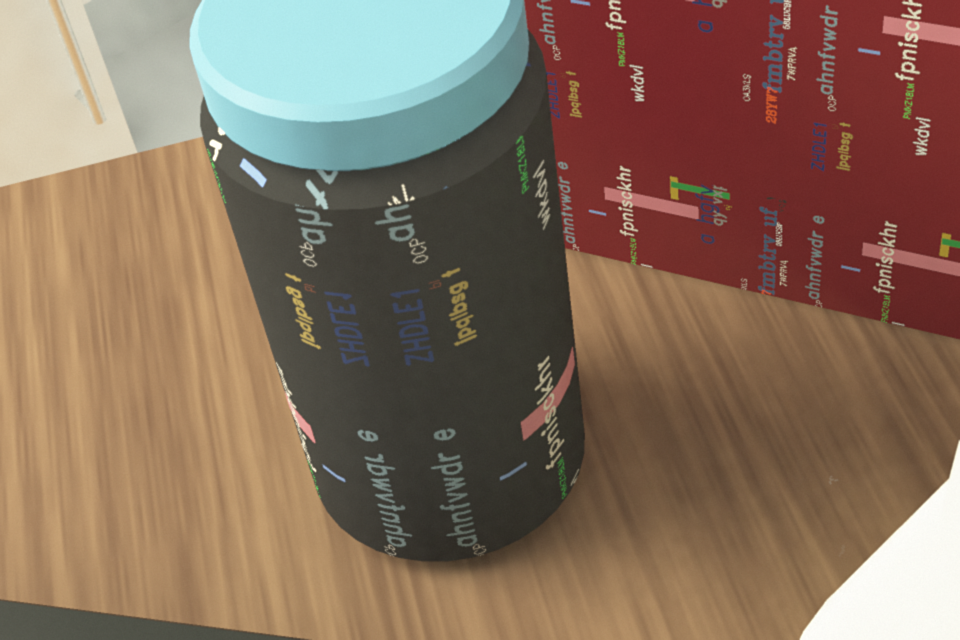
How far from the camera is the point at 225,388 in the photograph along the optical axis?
407 mm

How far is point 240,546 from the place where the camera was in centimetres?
37.2

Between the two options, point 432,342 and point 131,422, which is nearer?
point 432,342

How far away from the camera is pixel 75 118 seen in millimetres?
1277

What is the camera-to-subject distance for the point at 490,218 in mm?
286

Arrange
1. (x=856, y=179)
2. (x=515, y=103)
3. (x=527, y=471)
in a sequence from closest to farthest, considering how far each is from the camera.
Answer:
1. (x=515, y=103)
2. (x=527, y=471)
3. (x=856, y=179)

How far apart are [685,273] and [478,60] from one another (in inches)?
6.25

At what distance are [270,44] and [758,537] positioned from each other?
0.163 metres

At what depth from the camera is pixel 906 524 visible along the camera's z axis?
16.1cm

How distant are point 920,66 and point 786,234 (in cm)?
6.5

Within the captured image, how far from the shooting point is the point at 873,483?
0.363m

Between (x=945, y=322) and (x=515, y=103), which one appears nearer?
(x=515, y=103)

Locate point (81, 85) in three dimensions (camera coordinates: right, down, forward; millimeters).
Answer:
(-314, -185, 1224)

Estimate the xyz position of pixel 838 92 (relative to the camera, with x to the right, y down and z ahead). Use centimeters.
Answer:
(8.0, -5.1, 34.8)

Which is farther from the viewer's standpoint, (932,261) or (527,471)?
(932,261)

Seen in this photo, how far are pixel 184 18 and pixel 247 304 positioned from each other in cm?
120.9

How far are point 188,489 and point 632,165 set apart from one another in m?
0.138

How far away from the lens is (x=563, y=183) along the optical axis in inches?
16.05

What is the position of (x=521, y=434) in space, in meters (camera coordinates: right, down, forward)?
(0.009, 0.025, 0.332)

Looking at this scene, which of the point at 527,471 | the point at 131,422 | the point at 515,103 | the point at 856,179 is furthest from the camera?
the point at 131,422

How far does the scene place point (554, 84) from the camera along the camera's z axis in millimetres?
383

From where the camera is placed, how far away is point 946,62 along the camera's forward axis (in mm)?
331
